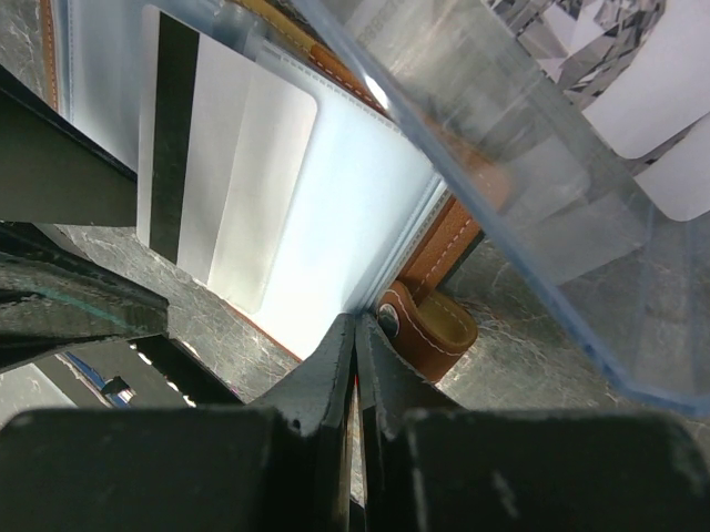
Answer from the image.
Q: Is the spot at (560, 119) farther from the camera than the spot at (230, 229), or is it the other way around?
A: the spot at (230, 229)
Q: what is distance of the spot at (447, 232) to the camera
Say it as you would aloud.
A: one hundred nineteen millimetres
Q: How far back from the lens is the spot at (303, 294)? Say it as you would aloud.
A: one hundred fifty-five millimetres
Q: How far is the spot at (560, 119) located from the spot at (303, 294)? Say it as you would aloud.
A: ninety-six millimetres
